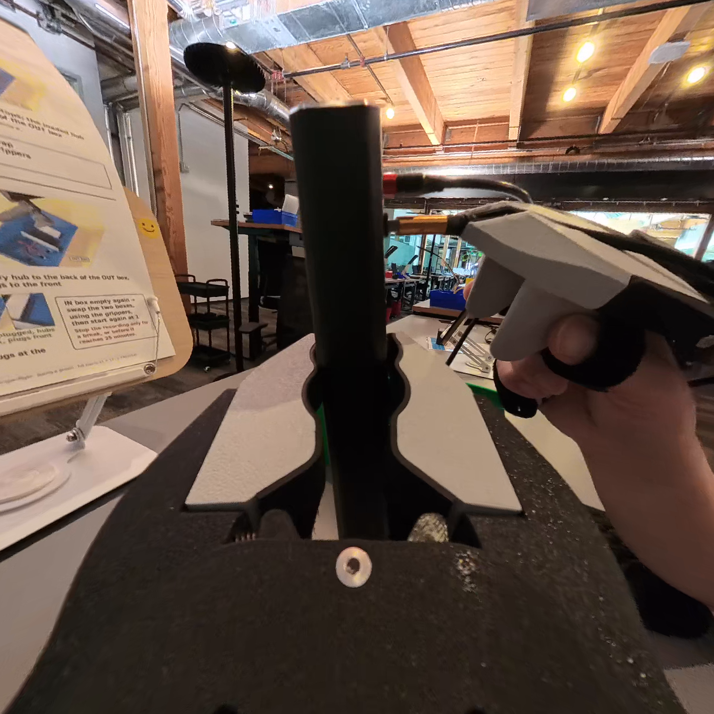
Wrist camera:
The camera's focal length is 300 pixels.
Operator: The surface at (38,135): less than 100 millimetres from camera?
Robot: No.
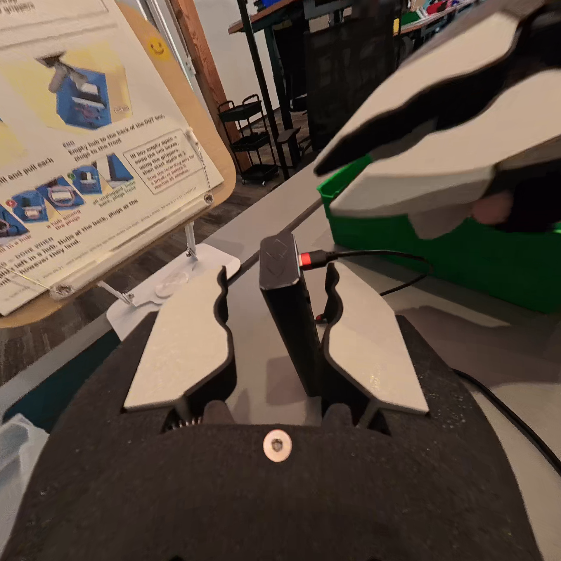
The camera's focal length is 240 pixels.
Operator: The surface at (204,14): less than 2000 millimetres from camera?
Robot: No.
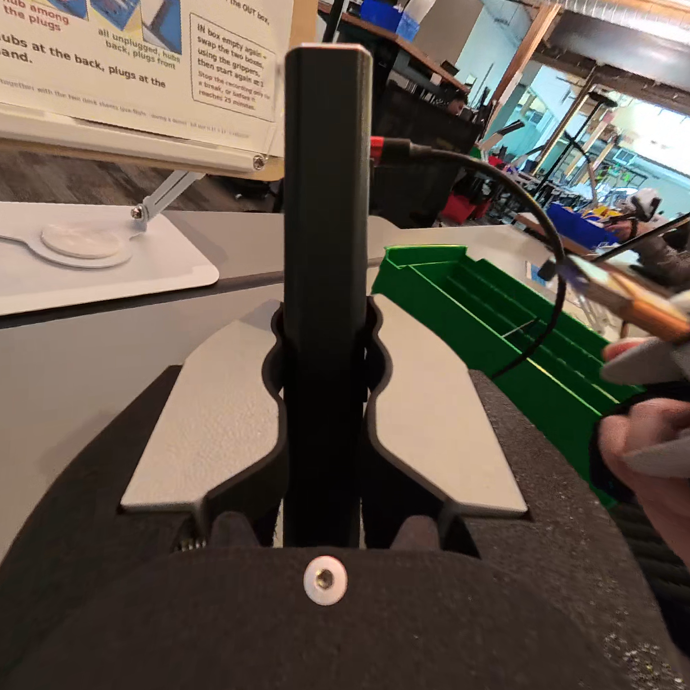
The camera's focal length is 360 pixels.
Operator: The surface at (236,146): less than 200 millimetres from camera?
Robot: No.
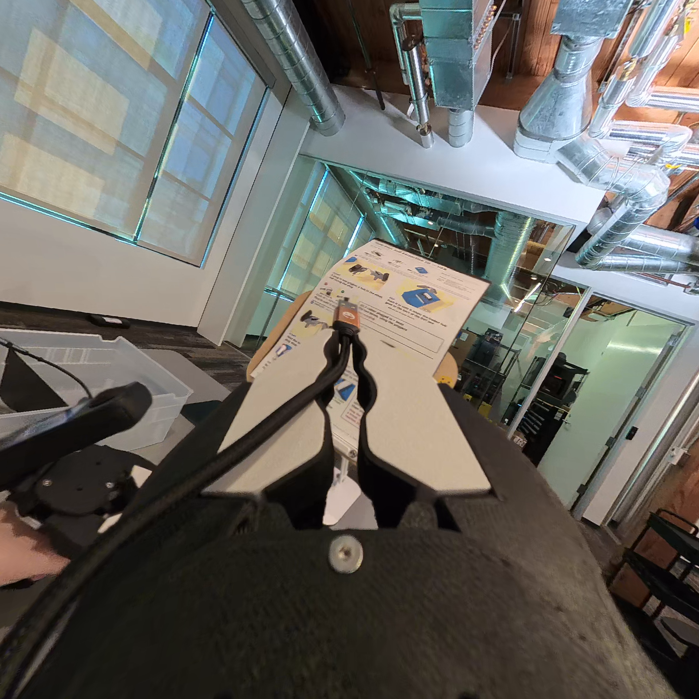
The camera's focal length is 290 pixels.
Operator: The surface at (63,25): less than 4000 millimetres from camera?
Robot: Yes.
